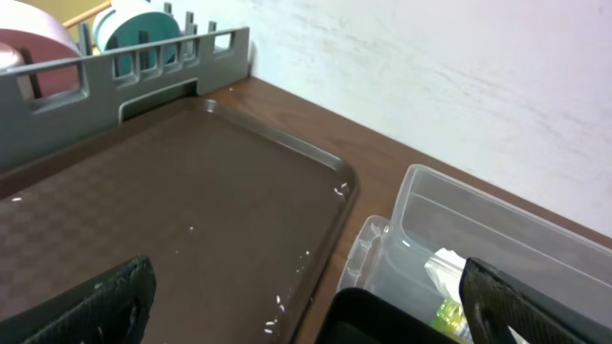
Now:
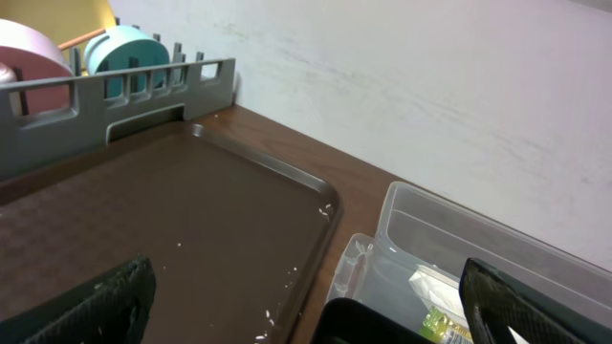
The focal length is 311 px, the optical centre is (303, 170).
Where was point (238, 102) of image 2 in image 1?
[253, 74]
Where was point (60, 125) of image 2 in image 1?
[72, 107]
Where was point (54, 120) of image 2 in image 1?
[65, 103]
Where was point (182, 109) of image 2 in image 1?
[195, 84]
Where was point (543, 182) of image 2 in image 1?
[580, 160]
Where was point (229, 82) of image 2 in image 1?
[244, 53]
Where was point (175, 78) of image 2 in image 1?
[188, 52]
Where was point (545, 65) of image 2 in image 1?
[598, 27]
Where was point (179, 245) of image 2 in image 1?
[191, 228]
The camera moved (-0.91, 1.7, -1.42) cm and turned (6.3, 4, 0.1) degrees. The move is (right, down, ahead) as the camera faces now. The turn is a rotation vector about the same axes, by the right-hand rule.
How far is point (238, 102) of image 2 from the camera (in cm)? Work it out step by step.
In image 1: (253, 74)
Lens distortion: small
Corrected for the turn = (253, 74) rotated by (-6.3, -4, -0.1) degrees = (232, 109)
Shift in y = 109 - 102 = 7 px, too small to triangulate
Estimated depth ≈ 67.4 cm
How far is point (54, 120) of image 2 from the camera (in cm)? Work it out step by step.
In image 1: (65, 103)
Lens distortion: small
Corrected for the turn = (65, 103) rotated by (-6.3, -4, -0.1) degrees = (33, 136)
Shift in x = 33 - 54 = -21 px
Pixels from centre = 33 - 303 = -270 px
Depth = (focal length × move right - pixels from centre × move ahead) / shift = (311 × (-0.91) - (-270) × (-1.42)) / (-21) = (-283.01 - 383.4) / (-21) = -666.41 / (-21) = 31.7 cm
